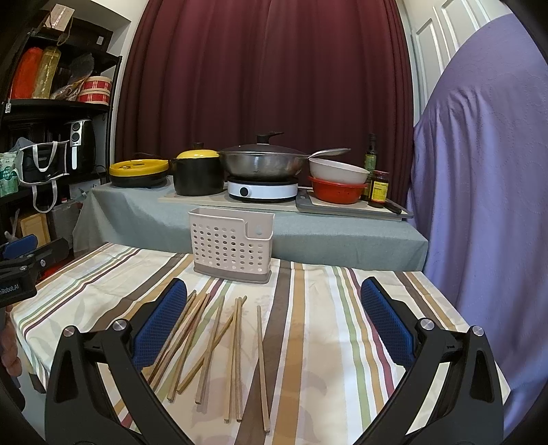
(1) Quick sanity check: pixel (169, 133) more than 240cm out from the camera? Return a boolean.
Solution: false
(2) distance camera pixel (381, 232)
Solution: 57.6cm
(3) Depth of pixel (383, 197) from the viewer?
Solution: 67.4cm
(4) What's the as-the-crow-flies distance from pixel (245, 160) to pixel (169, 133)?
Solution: 75.4cm
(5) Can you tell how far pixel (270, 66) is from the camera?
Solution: 87.9cm
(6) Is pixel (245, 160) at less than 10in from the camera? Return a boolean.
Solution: false
